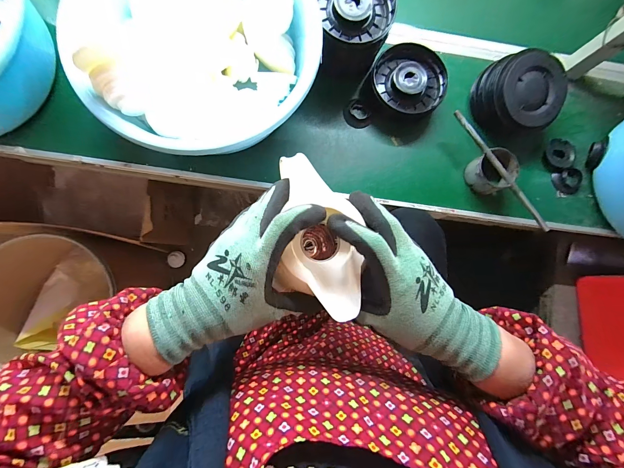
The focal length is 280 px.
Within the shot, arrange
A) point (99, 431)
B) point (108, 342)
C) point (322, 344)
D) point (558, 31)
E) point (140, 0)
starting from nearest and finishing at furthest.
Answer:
point (108, 342) < point (99, 431) < point (322, 344) < point (140, 0) < point (558, 31)

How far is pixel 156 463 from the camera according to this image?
0.210m

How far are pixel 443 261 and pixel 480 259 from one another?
64.0 centimetres

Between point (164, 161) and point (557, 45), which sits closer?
point (164, 161)

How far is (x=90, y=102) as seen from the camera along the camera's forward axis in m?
0.388

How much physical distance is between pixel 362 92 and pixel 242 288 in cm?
48.8

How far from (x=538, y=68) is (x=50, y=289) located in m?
1.498

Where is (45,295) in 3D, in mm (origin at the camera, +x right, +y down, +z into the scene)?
(-917, 212, 961)

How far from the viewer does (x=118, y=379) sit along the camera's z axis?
0.210 meters

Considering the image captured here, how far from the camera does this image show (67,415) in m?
0.219

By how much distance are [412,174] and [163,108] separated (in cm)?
45.8

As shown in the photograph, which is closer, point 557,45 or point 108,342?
point 108,342

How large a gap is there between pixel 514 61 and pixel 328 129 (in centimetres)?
34.8

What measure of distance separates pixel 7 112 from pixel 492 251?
4.153 ft

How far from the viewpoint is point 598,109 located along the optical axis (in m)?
0.621

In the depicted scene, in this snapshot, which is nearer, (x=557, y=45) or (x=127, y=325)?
(x=127, y=325)

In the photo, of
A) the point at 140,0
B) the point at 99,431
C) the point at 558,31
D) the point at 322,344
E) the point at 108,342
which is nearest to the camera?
the point at 108,342

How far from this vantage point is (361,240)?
242 millimetres

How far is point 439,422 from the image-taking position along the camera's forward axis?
0.776 ft

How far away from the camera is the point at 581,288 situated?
701 millimetres

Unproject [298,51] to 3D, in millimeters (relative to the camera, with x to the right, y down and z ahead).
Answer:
(-24, -330, 502)

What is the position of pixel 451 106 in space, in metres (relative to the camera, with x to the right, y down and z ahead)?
(0.292, -0.266, 0.581)

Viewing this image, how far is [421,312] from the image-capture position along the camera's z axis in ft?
0.797
